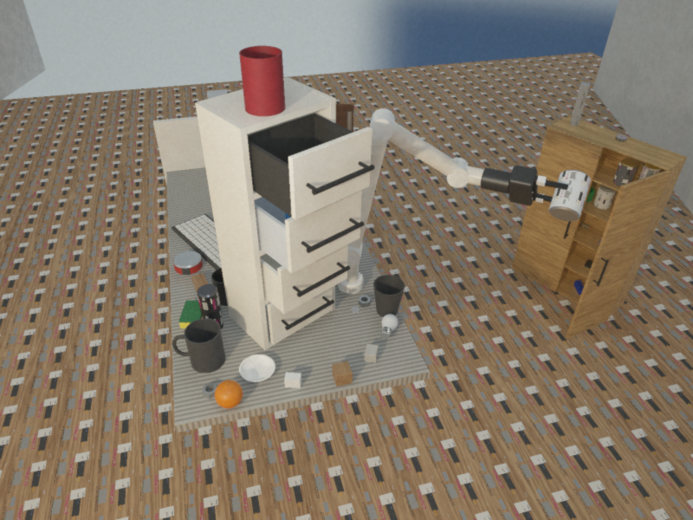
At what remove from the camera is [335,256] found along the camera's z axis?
1334 millimetres

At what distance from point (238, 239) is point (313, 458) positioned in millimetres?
1240

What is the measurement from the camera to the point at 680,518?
2007 millimetres

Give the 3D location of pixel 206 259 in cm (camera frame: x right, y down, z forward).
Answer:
(-43.9, -0.1, 172.0)

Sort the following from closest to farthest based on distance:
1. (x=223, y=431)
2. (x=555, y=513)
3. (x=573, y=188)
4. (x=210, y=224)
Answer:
(x=573, y=188), (x=210, y=224), (x=555, y=513), (x=223, y=431)

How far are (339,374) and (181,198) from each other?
1.046 meters

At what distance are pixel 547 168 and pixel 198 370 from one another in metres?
2.062

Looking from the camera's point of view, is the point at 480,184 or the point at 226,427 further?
the point at 226,427

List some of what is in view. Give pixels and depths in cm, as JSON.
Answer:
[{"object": "mug", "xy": [203, 352], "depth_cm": 132.6}, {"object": "can", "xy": [210, 303], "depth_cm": 141.6}, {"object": "bulb", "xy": [388, 325], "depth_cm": 146.4}, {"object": "cup", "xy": [388, 288], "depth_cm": 155.6}]

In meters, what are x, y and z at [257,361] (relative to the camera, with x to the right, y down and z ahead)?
(-0.226, 0.259, 1.396)

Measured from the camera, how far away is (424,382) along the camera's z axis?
8.174 ft

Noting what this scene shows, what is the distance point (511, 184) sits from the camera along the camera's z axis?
1.367m

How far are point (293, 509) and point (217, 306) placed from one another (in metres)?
0.991

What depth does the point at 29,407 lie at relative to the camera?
7.723ft

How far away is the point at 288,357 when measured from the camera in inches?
55.79

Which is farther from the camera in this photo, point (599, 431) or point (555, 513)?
point (599, 431)

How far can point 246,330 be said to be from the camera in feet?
4.855

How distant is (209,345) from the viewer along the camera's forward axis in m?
1.319
